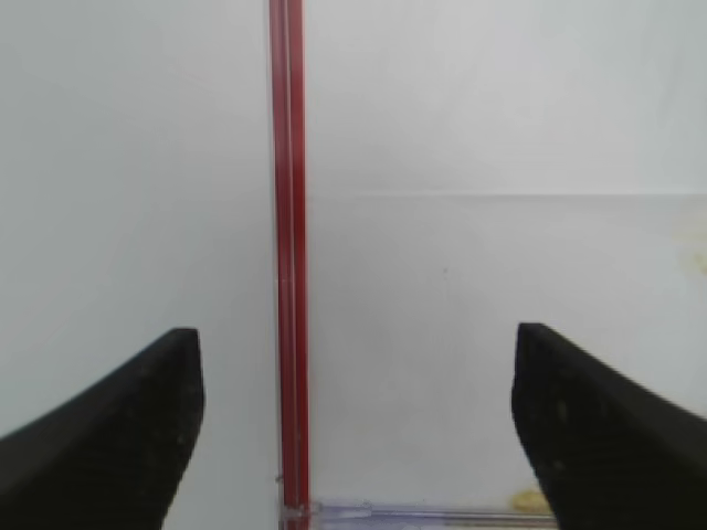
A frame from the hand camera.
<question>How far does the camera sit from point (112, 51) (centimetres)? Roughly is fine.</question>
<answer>18 centimetres</answer>
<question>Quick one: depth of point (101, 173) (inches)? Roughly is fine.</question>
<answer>8 inches</answer>
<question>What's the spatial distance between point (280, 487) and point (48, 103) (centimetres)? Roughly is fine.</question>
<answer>17 centimetres</answer>
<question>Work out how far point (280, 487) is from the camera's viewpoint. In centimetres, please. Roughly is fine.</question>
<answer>22 centimetres</answer>
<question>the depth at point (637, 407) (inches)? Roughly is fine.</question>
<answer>3 inches</answer>
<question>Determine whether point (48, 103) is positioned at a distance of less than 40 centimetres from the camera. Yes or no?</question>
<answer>yes</answer>
